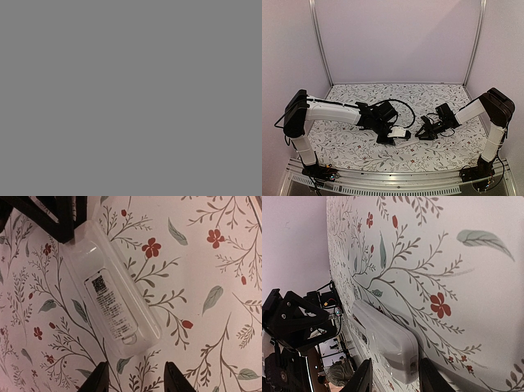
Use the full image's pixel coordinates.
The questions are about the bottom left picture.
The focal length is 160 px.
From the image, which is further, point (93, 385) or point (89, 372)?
point (89, 372)

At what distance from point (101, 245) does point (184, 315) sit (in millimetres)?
97

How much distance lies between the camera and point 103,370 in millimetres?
83

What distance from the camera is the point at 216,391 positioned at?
13.1 cm

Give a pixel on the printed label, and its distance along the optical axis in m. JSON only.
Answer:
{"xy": [112, 311], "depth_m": 0.122}

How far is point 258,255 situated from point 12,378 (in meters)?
0.387

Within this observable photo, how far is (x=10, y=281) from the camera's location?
0.184m

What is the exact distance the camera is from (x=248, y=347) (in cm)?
12.4

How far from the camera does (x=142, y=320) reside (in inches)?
4.89

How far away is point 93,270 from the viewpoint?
0.130m

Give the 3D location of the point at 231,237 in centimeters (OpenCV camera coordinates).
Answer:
(9.7, -5.4, 12.5)

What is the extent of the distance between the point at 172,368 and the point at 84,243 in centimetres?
12.0

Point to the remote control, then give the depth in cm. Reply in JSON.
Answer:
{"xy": [124, 296], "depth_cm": 12.7}

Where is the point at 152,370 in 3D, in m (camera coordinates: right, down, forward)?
(0.021, 0.077, 0.145)

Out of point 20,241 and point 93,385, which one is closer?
point 93,385

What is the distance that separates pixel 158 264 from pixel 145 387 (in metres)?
0.126

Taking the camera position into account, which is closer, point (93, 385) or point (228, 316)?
point (93, 385)

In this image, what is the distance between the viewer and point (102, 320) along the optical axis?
0.128 meters

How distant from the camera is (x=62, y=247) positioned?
14.2 cm
